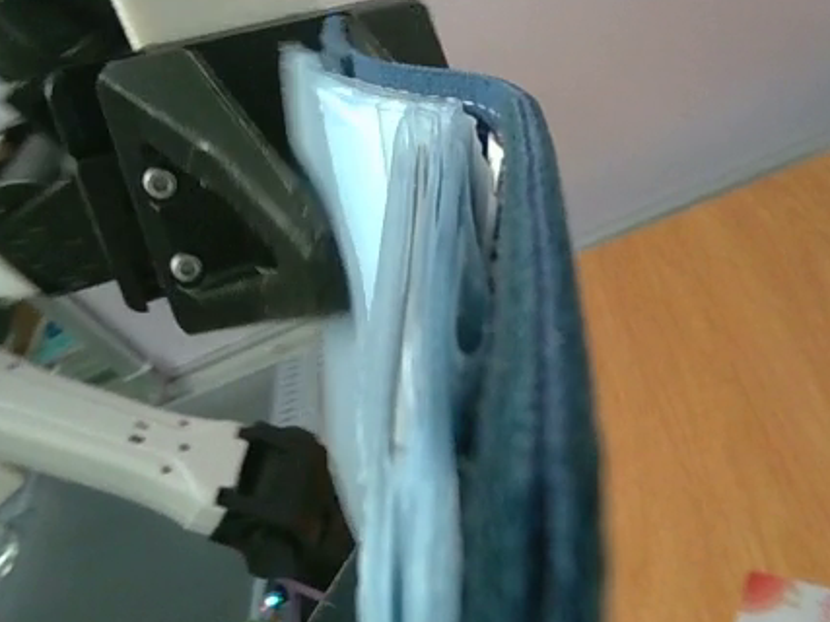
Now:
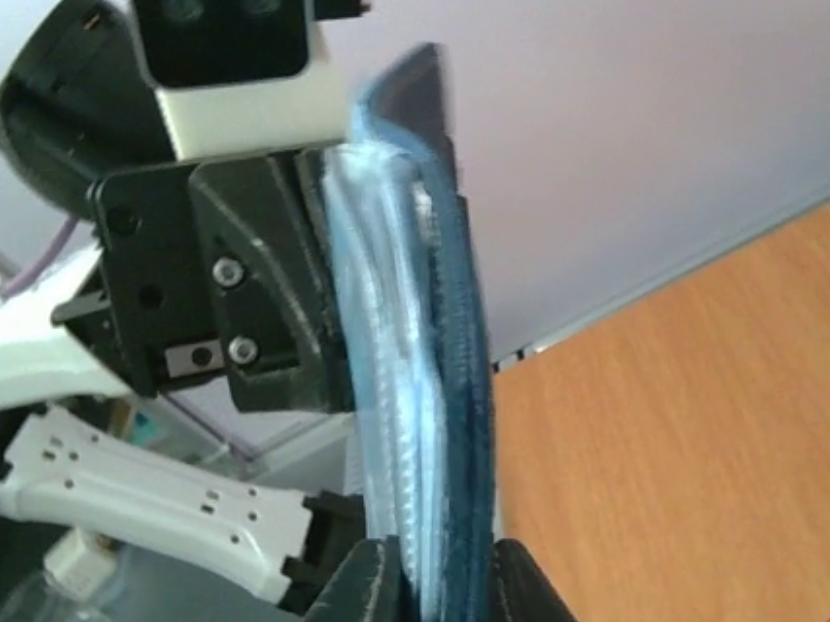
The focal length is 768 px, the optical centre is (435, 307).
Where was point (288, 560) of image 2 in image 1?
[222, 491]
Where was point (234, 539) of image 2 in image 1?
[164, 470]
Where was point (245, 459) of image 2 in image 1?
[167, 379]
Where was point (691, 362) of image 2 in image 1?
[634, 317]
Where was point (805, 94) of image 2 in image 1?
[770, 59]
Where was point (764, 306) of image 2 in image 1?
[710, 267]
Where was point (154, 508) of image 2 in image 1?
[83, 430]
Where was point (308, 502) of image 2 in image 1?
[243, 432]
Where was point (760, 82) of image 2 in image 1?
[730, 42]
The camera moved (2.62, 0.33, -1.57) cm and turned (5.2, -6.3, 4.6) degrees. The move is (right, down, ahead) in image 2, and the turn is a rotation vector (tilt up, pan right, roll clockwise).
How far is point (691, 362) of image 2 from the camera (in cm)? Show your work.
In image 1: (634, 317)
Lens distortion: small
Without the rotation = (634, 317) rotated by (-5.2, 6.3, -4.6) degrees = (731, 368)
Disparity in x = 731 - 691 = 40 px
Pixels from centre = 731 - 435 = 296 px
Depth = (focal length * move right - pixels from centre * move ahead) / disparity = (768 * 2.62 - 296 * (-1.57)) / 40 = (2012.16 - (-464.72)) / 40 = 2476.88 / 40 = 61.9 cm
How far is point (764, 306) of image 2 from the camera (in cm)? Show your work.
In image 1: (710, 267)
Lens distortion: small
Without the rotation = (710, 267) rotated by (-5.2, 6.3, -4.6) degrees = (807, 310)
Disparity in x = 807 - 764 = 43 px
Pixels from centre = 807 - 435 = 372 px
Depth = (focal length * move right - pixels from centre * move ahead) / disparity = (768 * 2.62 - 372 * (-1.57)) / 43 = (2012.16 - (-584.04)) / 43 = 2596.2 / 43 = 60.4 cm
